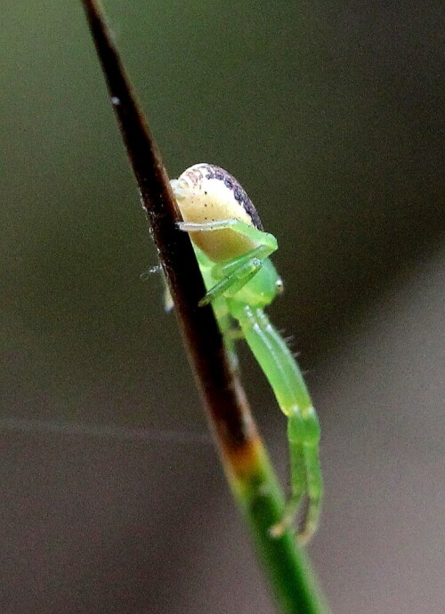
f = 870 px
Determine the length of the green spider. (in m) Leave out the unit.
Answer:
0.012
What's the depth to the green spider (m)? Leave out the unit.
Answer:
0.029
